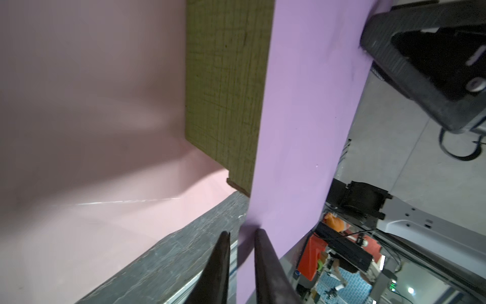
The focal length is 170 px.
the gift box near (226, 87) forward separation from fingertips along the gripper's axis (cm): 1.8
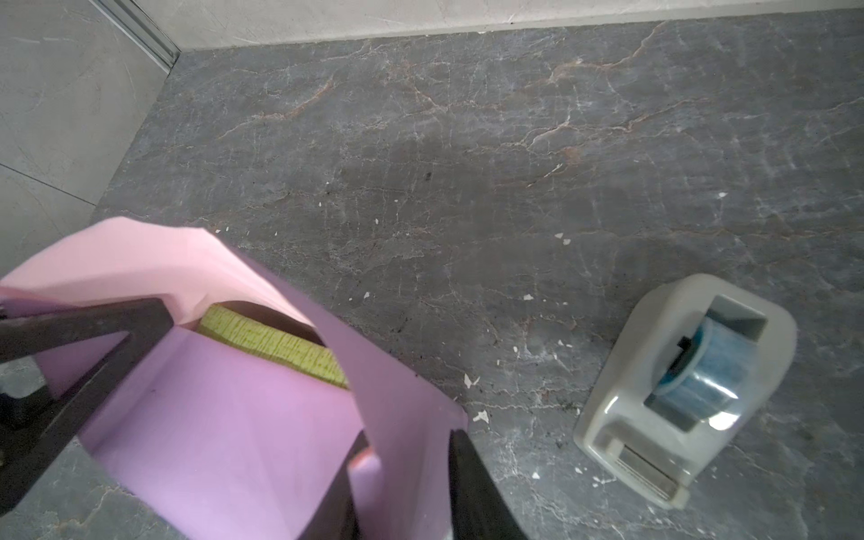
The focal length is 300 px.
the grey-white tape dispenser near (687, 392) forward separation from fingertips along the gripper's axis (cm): 4.4
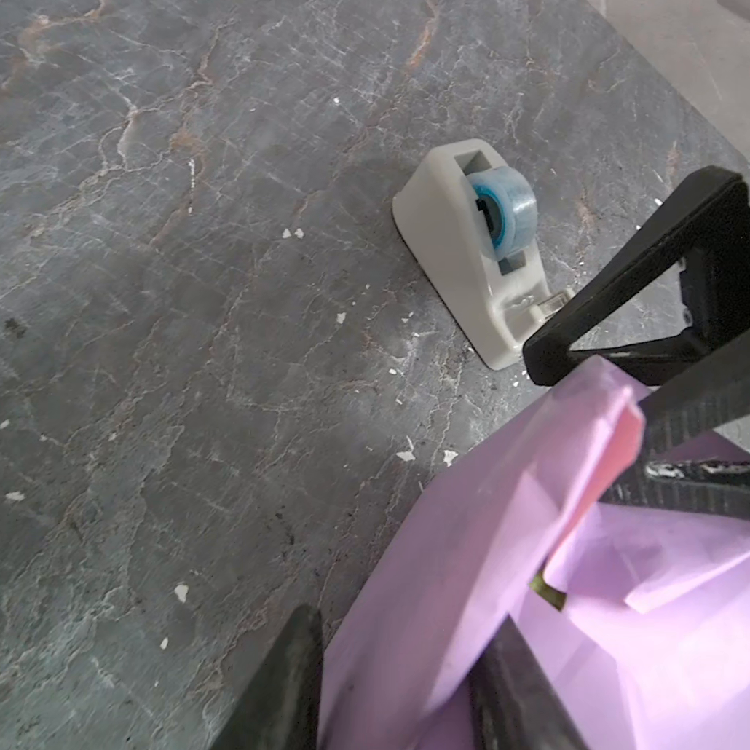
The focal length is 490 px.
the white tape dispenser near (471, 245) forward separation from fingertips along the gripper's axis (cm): 19.7
